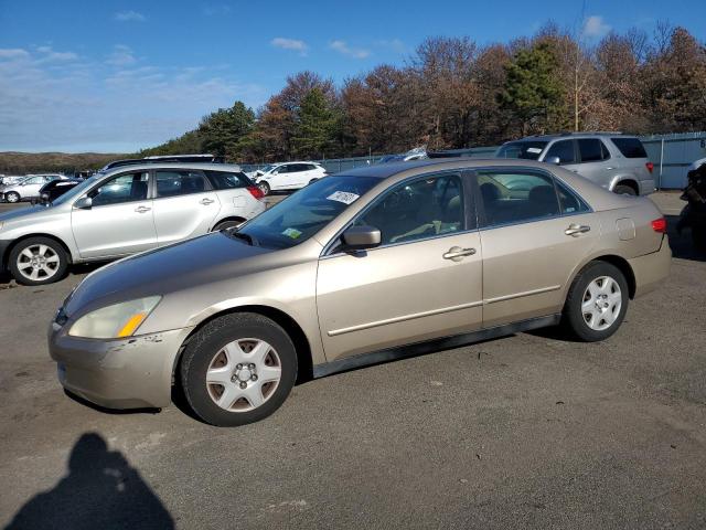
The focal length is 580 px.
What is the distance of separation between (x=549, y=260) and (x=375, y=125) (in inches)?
1936

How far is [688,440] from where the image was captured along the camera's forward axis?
320 centimetres

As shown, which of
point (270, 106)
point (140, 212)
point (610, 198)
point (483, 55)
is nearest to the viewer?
point (610, 198)

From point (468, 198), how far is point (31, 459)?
327 cm

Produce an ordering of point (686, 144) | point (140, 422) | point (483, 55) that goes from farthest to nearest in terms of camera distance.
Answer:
point (483, 55) > point (686, 144) > point (140, 422)

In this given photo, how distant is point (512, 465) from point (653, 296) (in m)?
3.99

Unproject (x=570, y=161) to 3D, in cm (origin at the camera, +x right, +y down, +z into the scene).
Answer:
(445, -211, 1179)

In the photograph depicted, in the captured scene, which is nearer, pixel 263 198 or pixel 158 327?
pixel 158 327

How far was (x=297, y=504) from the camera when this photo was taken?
2.76m

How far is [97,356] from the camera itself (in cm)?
332

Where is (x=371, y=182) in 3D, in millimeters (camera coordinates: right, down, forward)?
(131, -593, 4160)

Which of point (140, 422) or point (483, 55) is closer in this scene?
point (140, 422)

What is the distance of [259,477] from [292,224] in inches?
74.5

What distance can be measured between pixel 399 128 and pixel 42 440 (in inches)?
1922

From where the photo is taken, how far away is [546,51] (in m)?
41.2

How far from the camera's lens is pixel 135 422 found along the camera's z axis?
368 cm

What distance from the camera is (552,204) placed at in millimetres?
4590

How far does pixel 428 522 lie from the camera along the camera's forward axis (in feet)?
8.46

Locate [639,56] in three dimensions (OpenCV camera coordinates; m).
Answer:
(24.14, -17.53, 48.62)

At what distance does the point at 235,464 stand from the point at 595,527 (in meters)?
1.81

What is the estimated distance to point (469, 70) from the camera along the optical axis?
4981 centimetres

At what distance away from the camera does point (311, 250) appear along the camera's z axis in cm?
373
